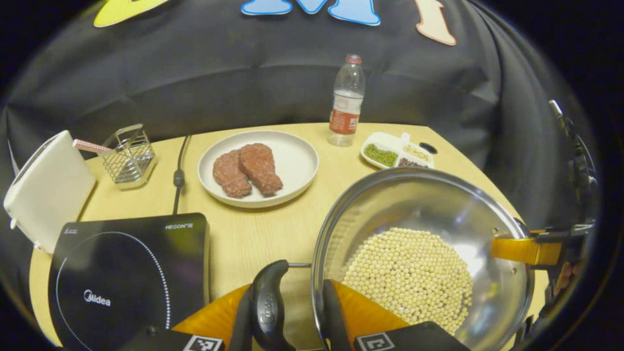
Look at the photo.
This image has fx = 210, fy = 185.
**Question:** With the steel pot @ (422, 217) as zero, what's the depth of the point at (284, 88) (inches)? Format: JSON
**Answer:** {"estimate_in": 9.0}

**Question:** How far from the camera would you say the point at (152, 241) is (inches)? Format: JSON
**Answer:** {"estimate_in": 6.5}

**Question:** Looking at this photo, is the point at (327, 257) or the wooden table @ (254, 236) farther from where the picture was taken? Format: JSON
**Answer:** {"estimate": "wooden table @ (254, 236)"}

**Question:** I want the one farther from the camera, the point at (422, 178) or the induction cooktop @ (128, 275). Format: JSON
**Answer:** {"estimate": "point at (422, 178)"}

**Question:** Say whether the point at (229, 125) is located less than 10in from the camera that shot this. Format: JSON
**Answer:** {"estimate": false}

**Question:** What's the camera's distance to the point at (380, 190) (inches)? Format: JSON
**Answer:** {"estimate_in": 8.7}

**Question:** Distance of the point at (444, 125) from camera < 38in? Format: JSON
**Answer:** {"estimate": true}

